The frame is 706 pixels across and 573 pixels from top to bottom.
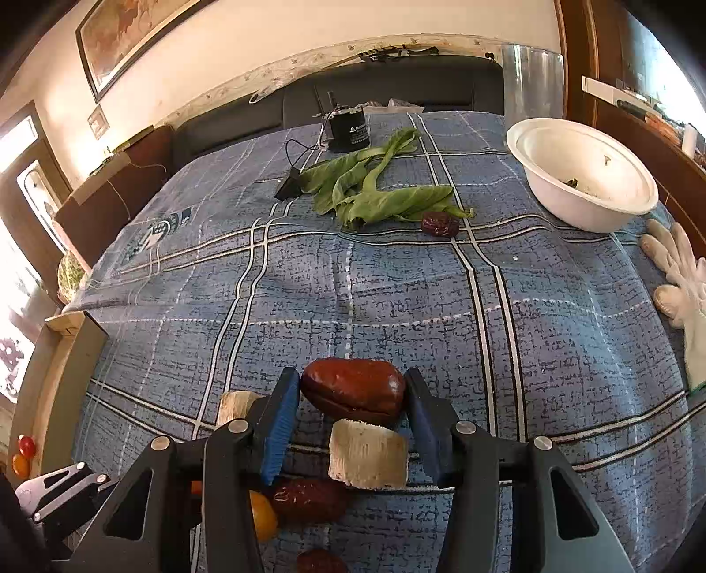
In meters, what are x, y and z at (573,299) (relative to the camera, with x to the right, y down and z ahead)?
(0.133, -0.003, 0.120)

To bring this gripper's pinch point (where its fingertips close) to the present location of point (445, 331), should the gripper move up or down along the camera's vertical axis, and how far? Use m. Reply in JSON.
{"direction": "up", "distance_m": 0.023}

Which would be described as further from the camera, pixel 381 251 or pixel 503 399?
pixel 381 251

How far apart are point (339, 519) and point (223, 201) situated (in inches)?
13.50

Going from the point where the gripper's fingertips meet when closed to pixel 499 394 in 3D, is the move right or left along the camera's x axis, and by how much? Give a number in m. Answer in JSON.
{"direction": "right", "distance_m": 0.069}

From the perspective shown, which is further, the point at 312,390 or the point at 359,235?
the point at 359,235

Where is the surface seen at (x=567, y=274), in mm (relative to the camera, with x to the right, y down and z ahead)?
(140, -19, 131)

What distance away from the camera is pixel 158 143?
3.786 feet

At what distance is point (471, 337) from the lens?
12.6cm

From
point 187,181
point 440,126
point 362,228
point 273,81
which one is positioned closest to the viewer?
point 362,228

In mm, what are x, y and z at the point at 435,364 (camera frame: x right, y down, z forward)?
(42, 29, 125)

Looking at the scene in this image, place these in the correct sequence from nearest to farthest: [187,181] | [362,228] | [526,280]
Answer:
[526,280]
[362,228]
[187,181]

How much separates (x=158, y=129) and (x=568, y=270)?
203.2 centimetres

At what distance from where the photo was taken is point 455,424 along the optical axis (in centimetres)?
7.5

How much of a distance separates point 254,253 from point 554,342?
0.211 meters

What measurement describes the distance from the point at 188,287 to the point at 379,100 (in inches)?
42.04

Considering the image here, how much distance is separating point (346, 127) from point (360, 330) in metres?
0.278

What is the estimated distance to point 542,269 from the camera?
0.453 feet

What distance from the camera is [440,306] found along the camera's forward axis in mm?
140

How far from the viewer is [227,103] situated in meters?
1.027

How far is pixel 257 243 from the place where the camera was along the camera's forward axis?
20.9cm

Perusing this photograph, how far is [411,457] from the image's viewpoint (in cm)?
10.2

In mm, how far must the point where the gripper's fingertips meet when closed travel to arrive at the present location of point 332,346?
21

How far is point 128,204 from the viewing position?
3.524 feet

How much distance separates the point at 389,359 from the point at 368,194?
5.24 inches

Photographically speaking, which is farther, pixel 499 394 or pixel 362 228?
pixel 362 228

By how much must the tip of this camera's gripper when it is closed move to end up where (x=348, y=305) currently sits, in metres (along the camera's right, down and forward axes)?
(-0.001, -0.036, 0.025)
